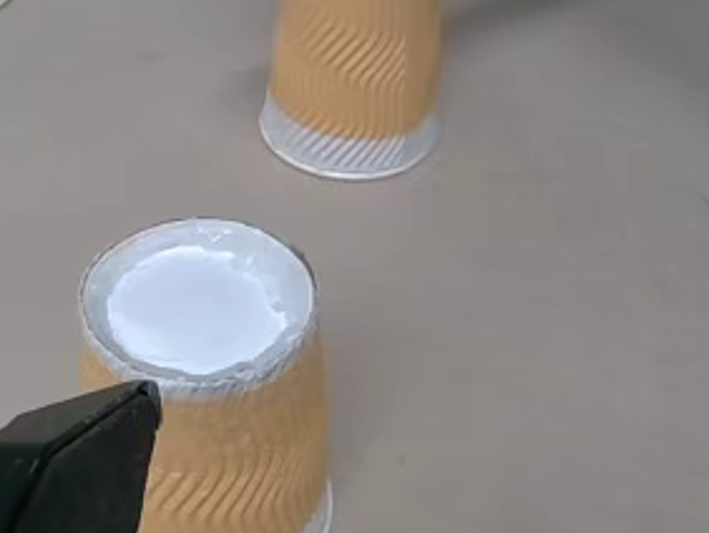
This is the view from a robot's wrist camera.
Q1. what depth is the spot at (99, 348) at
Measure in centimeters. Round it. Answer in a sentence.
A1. Seen from the camera, the spot at (99, 348) lies at a depth of 21 centimeters.

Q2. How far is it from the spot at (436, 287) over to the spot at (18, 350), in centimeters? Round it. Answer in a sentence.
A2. The distance separating the spot at (436, 287) and the spot at (18, 350) is roughly 14 centimeters.

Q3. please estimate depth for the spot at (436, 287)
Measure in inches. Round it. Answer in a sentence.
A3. The range from the camera to the spot at (436, 287) is 14 inches.

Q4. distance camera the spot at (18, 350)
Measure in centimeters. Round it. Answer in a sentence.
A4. The camera sees the spot at (18, 350) at a depth of 31 centimeters.

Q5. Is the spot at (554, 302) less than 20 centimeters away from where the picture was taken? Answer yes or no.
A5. No.

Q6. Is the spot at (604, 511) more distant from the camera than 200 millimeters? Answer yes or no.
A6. Yes.

